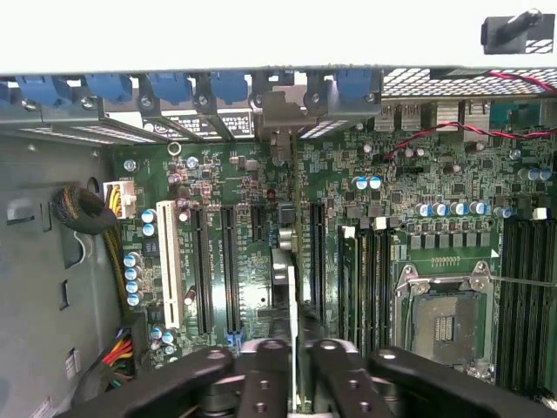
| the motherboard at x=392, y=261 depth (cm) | 24.8 |
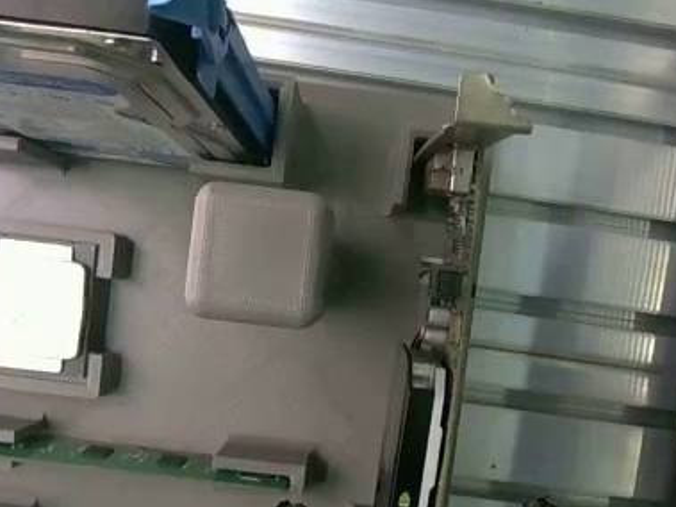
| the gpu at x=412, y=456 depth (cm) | 21.0 |
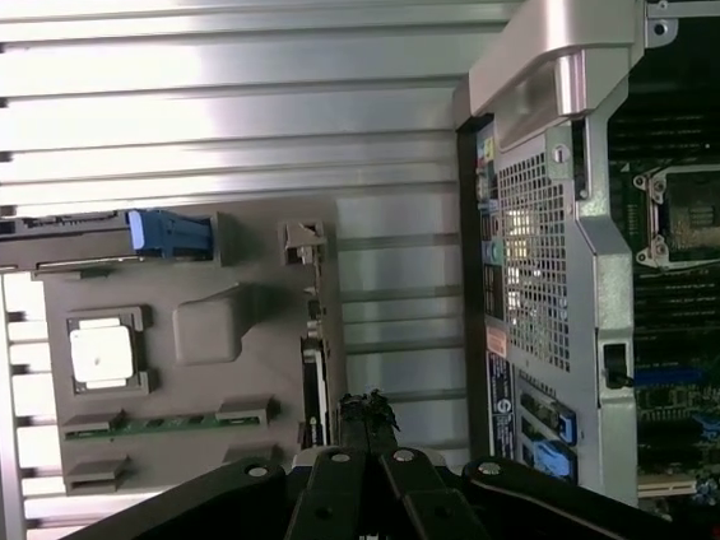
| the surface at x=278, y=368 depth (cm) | 37.4 |
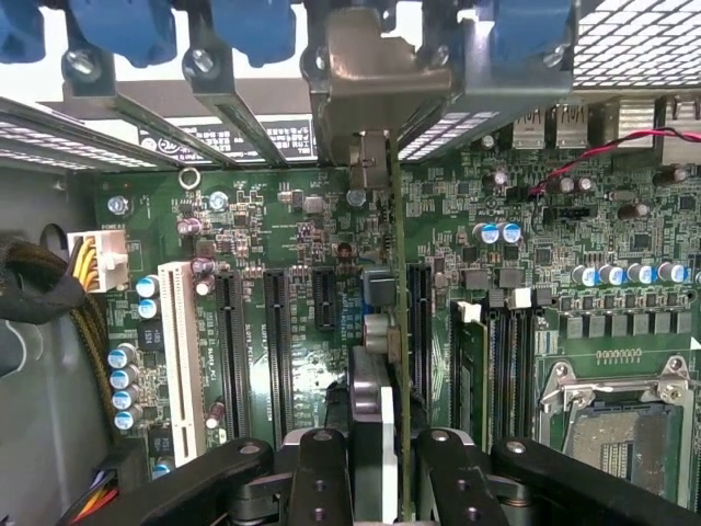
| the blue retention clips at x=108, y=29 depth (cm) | 6.2 |
